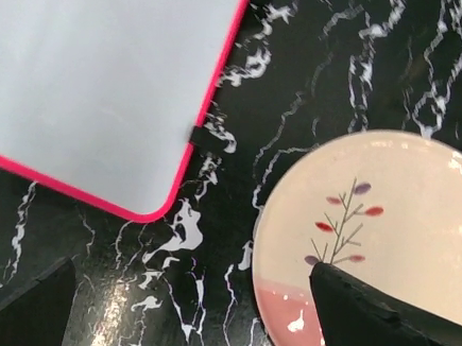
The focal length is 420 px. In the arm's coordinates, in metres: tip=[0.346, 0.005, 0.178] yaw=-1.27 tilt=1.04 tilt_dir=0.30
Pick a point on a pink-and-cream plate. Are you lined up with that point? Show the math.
Pink-and-cream plate: at (392, 206)
Spot straight below the gripper: (194, 284)
Gap right in the picture ≈ 0.151 m
Gap up in the picture ≈ 0.061 m
Picture right, in the arm's axes = (cos(yaw), sin(yaw)) = (cos(-1.27), sin(-1.27)) = (0.296, -0.955)
Picture up, in the arm's axes = (-sin(yaw), cos(yaw)) = (0.955, 0.296)
Move = gap right * picture right + gap up * picture up = 0.151 * (0.296, -0.955) + 0.061 * (0.955, 0.296) = (0.103, -0.126) m
Goal = tip + move = (0.346, 0.005) + (0.103, -0.126) = (0.449, -0.121) m
Length of the move = sqrt(0.103^2 + (-0.126)^2) = 0.163 m
Lined up (within 0.02 m)? 0.163 >= 0.02, so no
